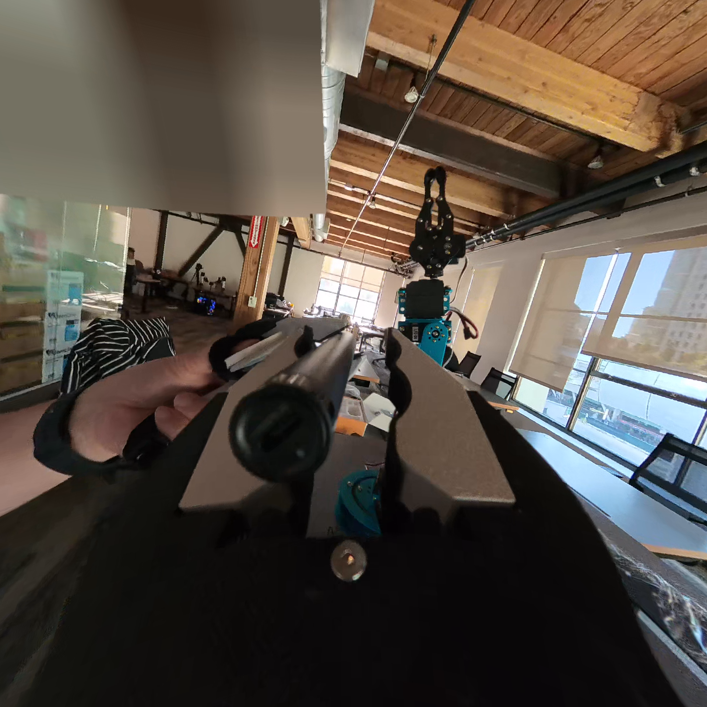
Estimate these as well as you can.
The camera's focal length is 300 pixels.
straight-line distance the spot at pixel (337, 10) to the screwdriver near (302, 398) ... 2.2 metres
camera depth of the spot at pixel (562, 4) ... 1.9 metres
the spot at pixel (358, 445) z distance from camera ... 0.6 metres
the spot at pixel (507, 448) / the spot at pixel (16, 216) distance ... 3.4 metres
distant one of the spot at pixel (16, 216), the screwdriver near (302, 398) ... The spot at pixel (16, 216)
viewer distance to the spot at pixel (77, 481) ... 1.7 metres
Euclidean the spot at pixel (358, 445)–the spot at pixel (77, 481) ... 2.0 metres
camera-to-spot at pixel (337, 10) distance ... 1.5 metres
